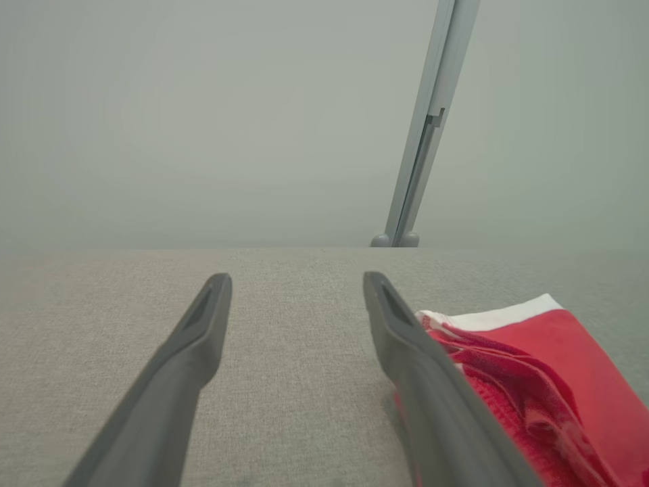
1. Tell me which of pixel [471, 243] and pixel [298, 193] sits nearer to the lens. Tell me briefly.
Pixel [298, 193], it seems.
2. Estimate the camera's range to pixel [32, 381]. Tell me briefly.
Looks like 196 mm.
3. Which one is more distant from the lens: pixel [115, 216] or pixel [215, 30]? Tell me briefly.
My answer is pixel [115, 216].
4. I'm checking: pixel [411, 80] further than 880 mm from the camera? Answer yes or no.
No
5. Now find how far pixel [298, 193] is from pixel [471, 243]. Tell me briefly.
My estimate is 453 mm.
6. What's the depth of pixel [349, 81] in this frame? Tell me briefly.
Roughly 577 mm from the viewpoint.
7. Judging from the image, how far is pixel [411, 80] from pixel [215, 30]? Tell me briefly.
Best guess: 334 mm.
